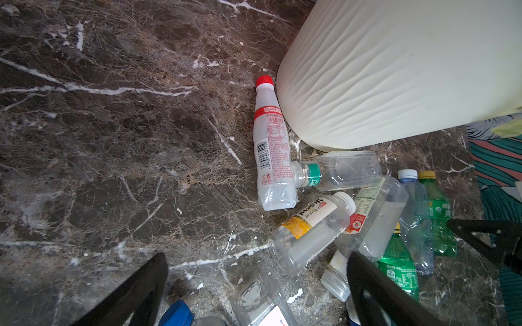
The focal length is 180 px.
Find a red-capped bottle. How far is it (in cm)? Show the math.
Position in the image: (271, 146)
Edge pixels: (262, 76), (279, 209)
Size in pixels = √((279 − 262)² + (209 − 76)²) = 134 px
Real size ≈ 20.2 cm
Distance from the camera = focal length × real size / size in pixels = 180 × 20.2 / 134 = 27.1 cm
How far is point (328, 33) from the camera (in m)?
0.207
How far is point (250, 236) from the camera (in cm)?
27.6
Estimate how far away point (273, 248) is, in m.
0.263
